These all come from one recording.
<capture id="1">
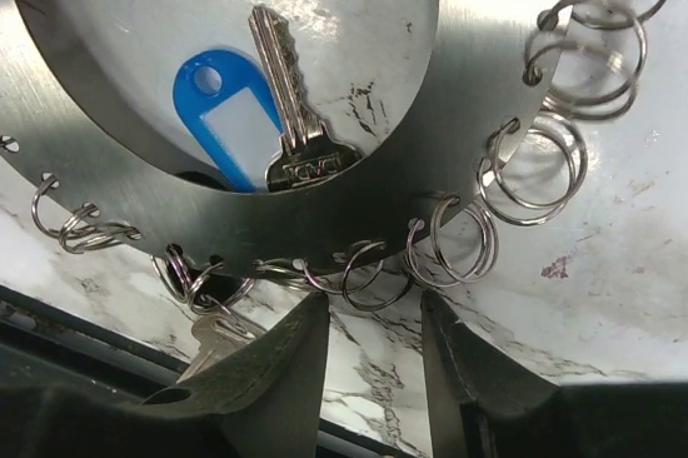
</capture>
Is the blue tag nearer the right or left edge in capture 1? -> Left.
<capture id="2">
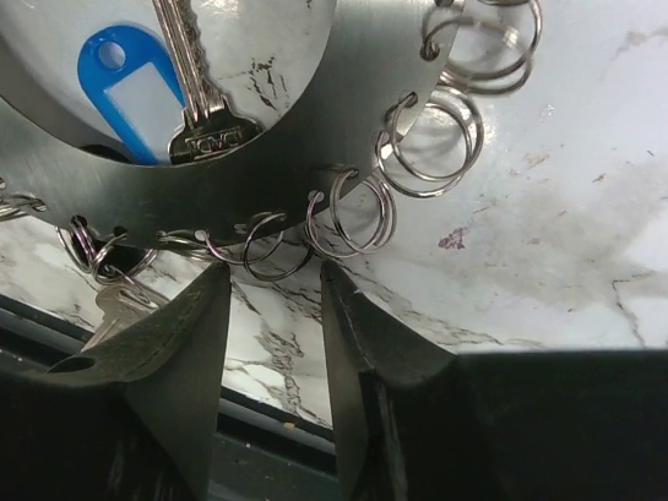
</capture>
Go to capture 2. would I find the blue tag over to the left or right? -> Left.
